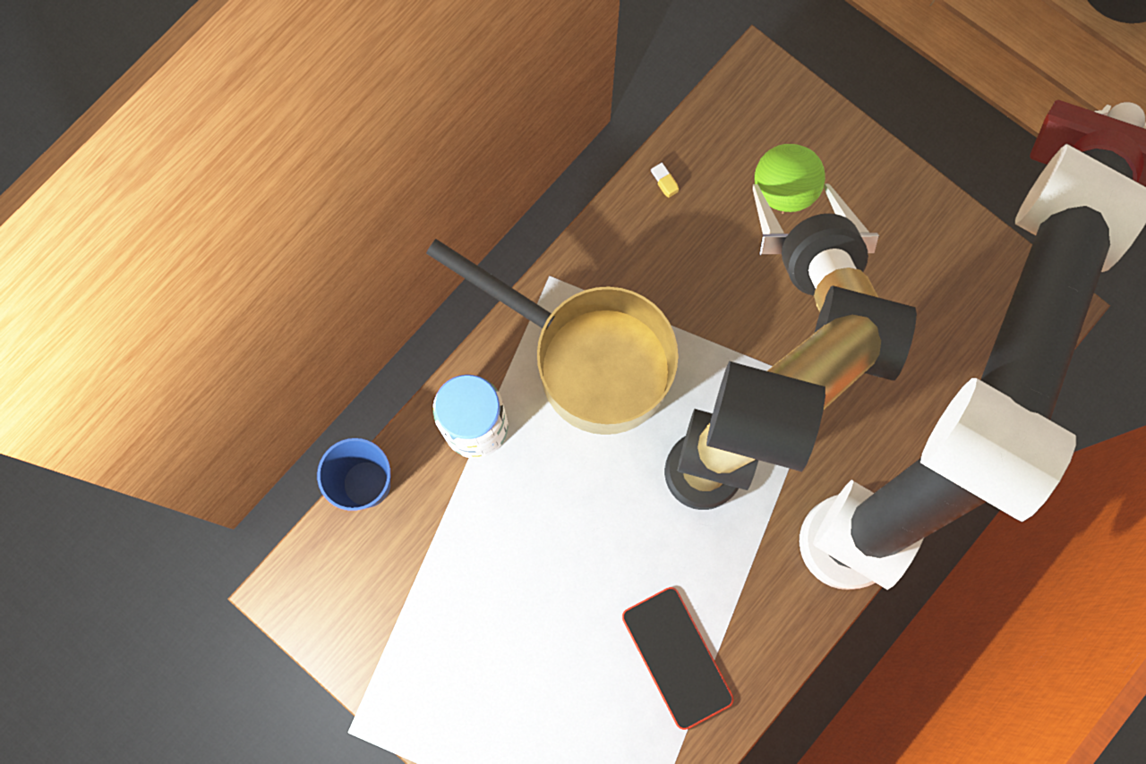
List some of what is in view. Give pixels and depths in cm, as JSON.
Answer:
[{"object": "jar", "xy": [471, 416], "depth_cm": 145.4}, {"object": "plug", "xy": [665, 180], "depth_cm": 165.0}]

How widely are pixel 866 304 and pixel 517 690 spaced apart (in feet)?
2.198

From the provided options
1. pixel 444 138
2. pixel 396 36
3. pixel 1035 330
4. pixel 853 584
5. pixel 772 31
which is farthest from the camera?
pixel 772 31

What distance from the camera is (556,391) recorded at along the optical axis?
160.5cm

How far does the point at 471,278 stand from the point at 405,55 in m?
0.272

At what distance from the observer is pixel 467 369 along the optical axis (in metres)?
1.616

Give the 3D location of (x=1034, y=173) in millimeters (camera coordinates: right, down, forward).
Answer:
(881, -399, 2413)

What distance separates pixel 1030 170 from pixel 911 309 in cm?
139.9

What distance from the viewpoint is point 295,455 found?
226.5cm

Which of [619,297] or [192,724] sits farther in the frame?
[192,724]

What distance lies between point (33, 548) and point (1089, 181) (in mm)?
1872

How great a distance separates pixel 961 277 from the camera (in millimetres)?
1642

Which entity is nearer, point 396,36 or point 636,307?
point 396,36

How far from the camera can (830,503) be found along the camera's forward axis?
1548mm

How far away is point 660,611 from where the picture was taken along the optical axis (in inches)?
60.89

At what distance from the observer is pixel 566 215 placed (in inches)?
94.23

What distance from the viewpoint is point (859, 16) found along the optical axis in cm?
247.7

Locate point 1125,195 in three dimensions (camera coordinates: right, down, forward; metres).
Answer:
(0.519, -0.175, 1.187)
